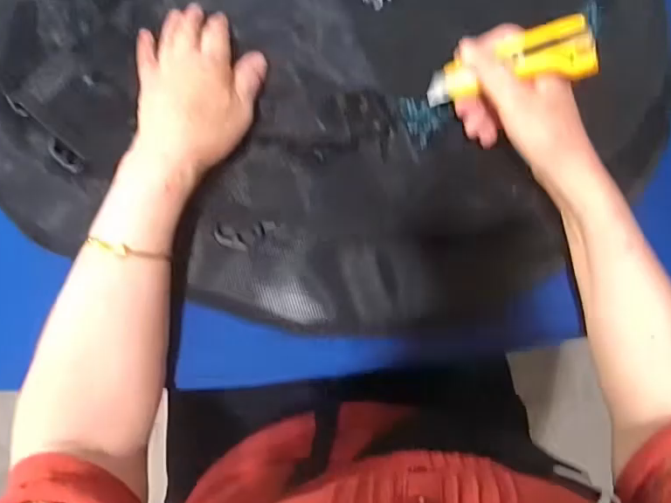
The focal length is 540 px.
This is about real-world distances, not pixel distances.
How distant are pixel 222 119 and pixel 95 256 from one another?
13.6 cm

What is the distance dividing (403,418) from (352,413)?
44 millimetres

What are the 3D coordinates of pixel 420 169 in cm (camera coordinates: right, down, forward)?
(7.1, -6.7, 43.5)

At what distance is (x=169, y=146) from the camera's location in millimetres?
355

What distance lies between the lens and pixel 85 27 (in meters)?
0.42

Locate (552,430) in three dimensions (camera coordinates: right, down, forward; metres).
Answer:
(0.476, 0.393, 1.055)

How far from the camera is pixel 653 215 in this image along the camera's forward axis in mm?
490

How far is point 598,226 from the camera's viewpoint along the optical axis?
36.0cm

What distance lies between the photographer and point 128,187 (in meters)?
0.35

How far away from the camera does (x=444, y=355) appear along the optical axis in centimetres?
45.2

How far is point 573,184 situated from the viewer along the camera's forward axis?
1.185ft

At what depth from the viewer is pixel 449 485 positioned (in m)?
0.29

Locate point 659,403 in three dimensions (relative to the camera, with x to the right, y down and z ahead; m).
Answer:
(0.240, 0.114, 0.331)

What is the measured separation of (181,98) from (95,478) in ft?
0.91

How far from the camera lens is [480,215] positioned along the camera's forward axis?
1.452 feet
